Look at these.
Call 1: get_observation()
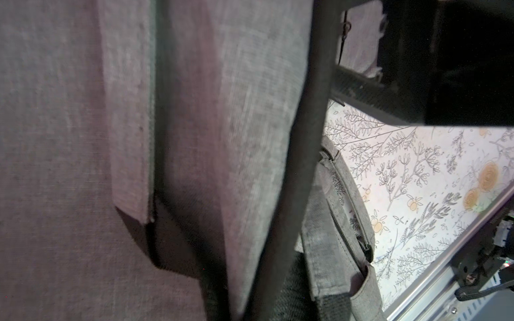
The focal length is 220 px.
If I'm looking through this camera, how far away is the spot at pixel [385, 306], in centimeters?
30.4cm

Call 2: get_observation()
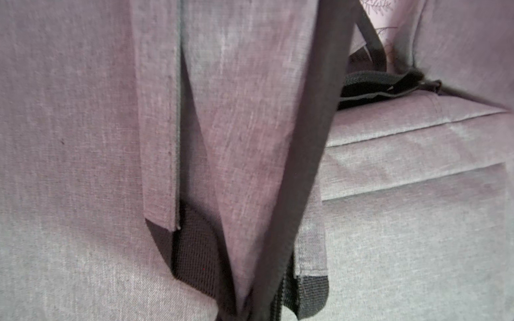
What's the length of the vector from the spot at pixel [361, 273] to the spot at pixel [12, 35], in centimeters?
21.6cm

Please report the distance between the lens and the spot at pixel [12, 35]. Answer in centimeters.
9.1cm

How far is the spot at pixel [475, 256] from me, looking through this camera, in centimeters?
15.9cm

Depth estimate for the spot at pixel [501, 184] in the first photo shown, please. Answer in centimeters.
34.1cm

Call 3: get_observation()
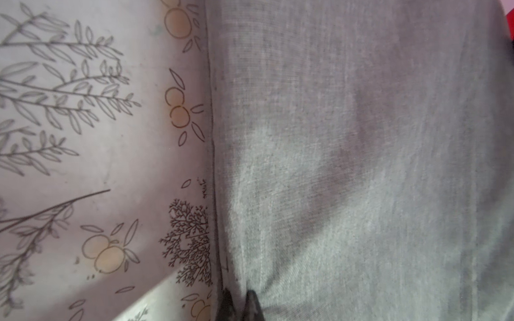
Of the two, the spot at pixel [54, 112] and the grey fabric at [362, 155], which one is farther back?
The grey fabric at [362, 155]

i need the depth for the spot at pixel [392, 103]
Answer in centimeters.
11.5cm

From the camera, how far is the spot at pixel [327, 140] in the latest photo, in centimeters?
9.8cm

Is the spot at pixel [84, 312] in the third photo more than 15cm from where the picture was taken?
No

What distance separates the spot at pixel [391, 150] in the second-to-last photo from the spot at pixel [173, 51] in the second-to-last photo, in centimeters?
14.1cm

